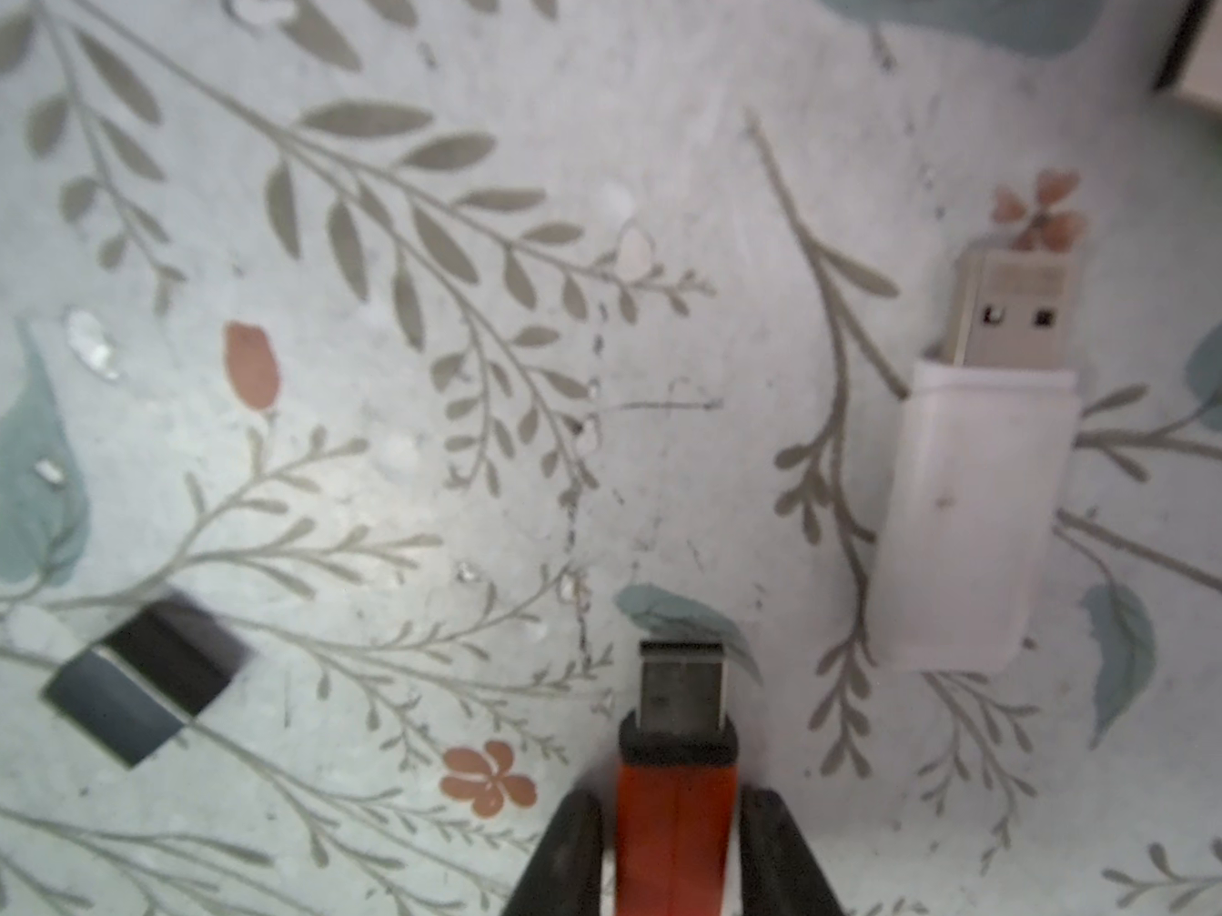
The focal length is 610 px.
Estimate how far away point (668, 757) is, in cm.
8.8
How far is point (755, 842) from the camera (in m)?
0.08
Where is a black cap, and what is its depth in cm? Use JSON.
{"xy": [144, 694], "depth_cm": 7.8}
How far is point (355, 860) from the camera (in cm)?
9.7
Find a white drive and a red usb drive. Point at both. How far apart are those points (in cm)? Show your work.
White drive: pixel (973, 514), depth ≈ 7.4 cm
Red usb drive: pixel (669, 852), depth ≈ 9.2 cm
Offset across the image ≈ 6.1 cm
Depth offset = 9.2 - 7.4 = 1.8 cm
Straight-line distance = √(offset across the image² + depth offset²) = √(6.1² + 1.8²) = 6.4 cm
